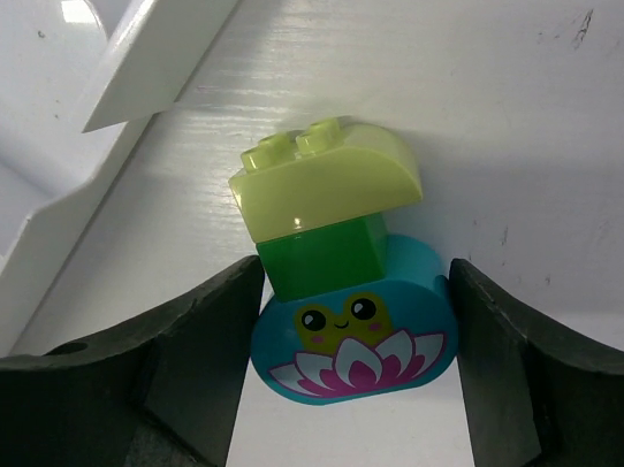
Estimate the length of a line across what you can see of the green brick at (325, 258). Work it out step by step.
Physical size ~ 1.8 cm
Opposite edges: (318, 227), (334, 290)
Size in the image = sqrt((334 - 318)**2 + (290 - 227)**2) = 65 px
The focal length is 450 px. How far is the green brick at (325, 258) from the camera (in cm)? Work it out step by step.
Depth = focal length * physical size / size in the image = 450 * 1.8 / 65 = 12.5 cm
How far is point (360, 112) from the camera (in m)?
0.140
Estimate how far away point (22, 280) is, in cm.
13.9
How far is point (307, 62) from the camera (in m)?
0.135
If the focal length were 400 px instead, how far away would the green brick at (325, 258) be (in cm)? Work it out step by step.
Depth = focal length * physical size / size in the image = 400 * 1.8 / 65 = 11.1 cm
